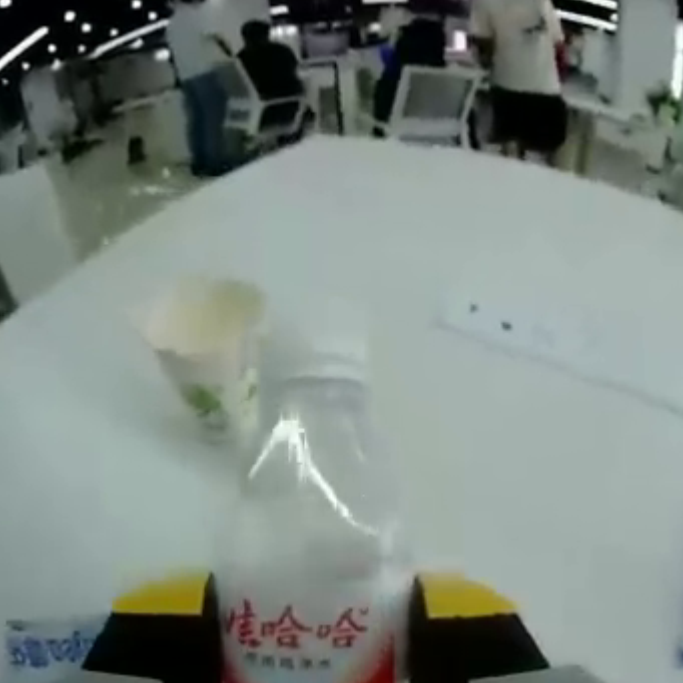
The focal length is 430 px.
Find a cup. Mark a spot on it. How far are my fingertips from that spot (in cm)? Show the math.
Where the fingertips would meet: at (348, 566), depth ≈ 12.8 cm
Cup: at (199, 325), depth ≈ 23.3 cm
Forward = object depth − fingertip depth = 23.3 − 12.8 = 10.5 cm
Right of the fingertips ≈ -7.6 cm
Down from the fingertips ≈ -9.4 cm
Straight-line distance = √(forward² + right² + down²) = √(10.5² + (-7.6)² + (-9.4)²) = 16.0 cm
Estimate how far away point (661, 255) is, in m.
0.405
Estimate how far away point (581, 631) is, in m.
0.152
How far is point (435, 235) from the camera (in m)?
0.435
